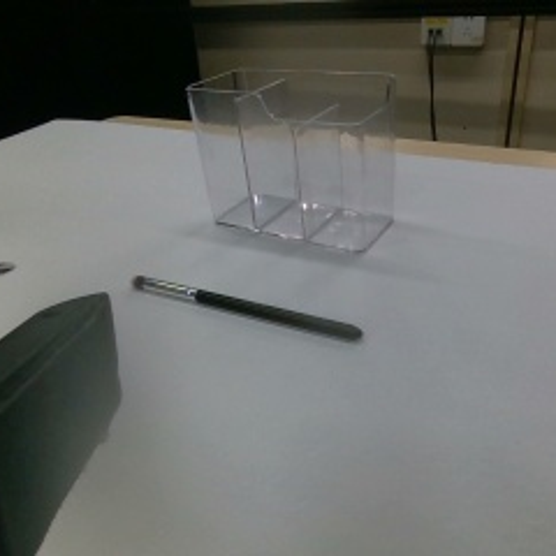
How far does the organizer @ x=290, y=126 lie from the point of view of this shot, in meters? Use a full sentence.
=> The distance from the camera to the organizer @ x=290, y=126 is 0.300 m.
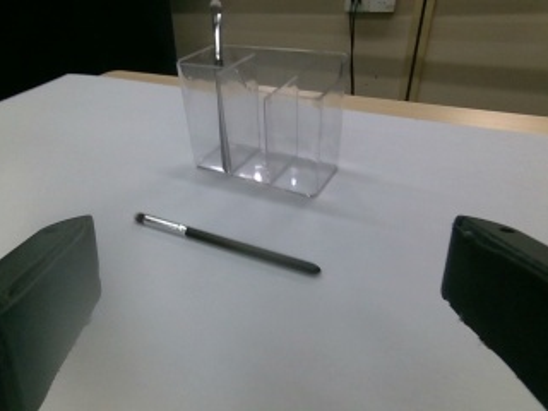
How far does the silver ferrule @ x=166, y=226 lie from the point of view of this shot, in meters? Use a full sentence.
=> The distance from the camera to the silver ferrule @ x=166, y=226 is 0.289 m.
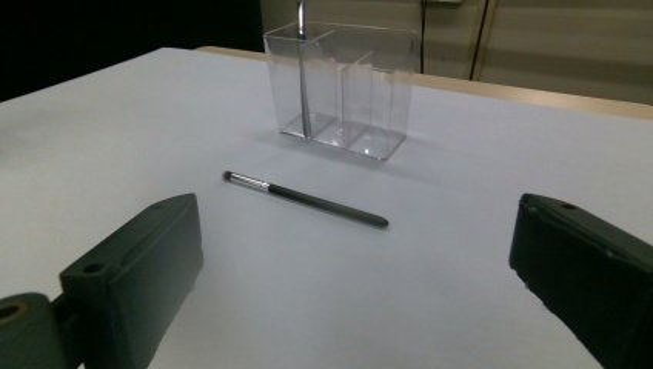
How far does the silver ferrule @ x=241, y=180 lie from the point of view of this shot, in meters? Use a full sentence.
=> The distance from the camera to the silver ferrule @ x=241, y=180 is 0.291 m.
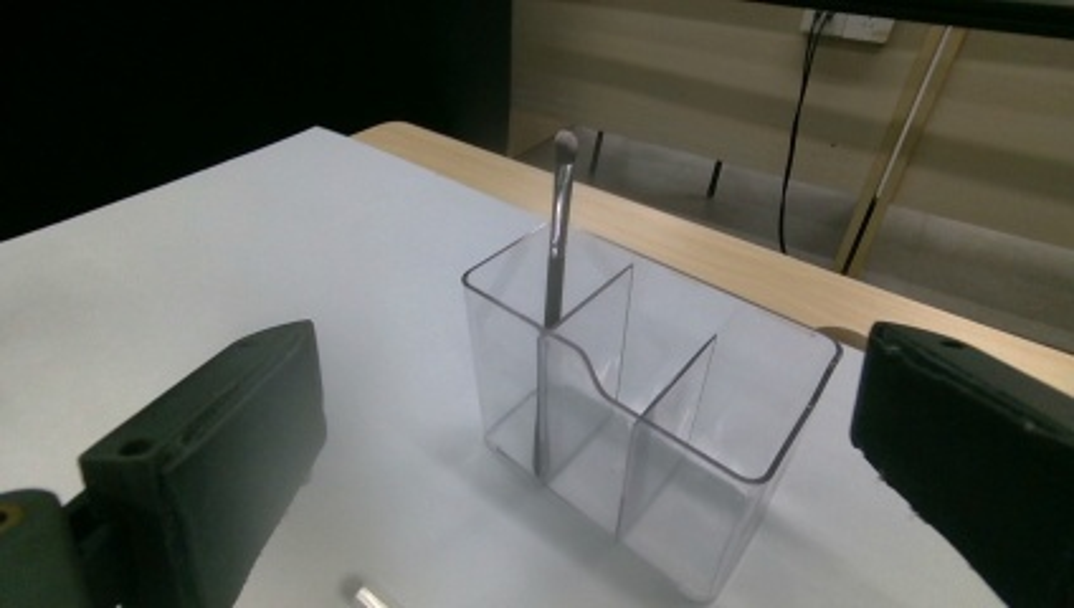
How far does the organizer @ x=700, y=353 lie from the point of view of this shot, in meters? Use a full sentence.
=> The distance from the camera to the organizer @ x=700, y=353 is 0.208 m.
